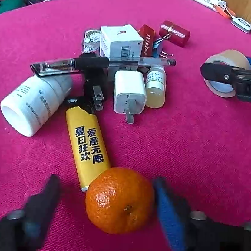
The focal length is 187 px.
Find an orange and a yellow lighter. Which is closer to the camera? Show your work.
Orange: pixel (120, 200), depth ≈ 9.3 cm
Yellow lighter: pixel (89, 148), depth ≈ 12.9 cm
Comparison: 9.3 < 12.9
Closer: orange
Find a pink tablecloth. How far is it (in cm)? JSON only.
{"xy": [199, 154], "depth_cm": 14.5}
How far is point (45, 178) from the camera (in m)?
0.127
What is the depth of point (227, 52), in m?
0.164
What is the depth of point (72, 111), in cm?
14.5
